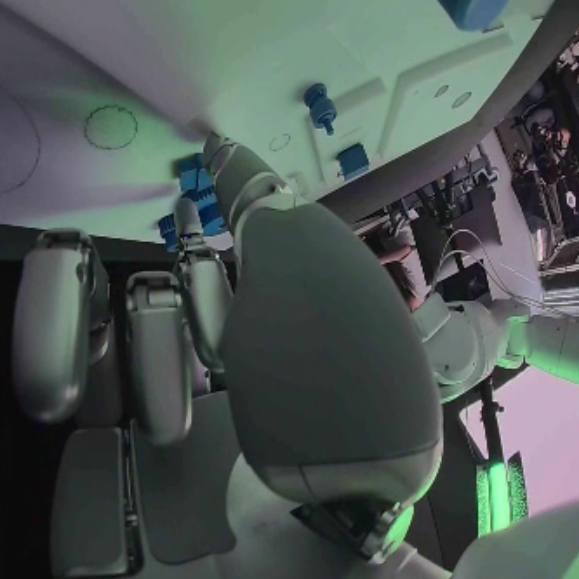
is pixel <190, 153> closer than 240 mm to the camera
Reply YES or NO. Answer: YES
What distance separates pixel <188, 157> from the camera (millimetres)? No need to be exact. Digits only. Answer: 113
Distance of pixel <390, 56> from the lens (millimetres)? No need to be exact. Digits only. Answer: 99
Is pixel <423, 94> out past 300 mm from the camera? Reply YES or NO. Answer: NO
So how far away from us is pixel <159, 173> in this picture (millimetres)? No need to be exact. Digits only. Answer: 111
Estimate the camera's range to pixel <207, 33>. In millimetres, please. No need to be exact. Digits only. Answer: 48
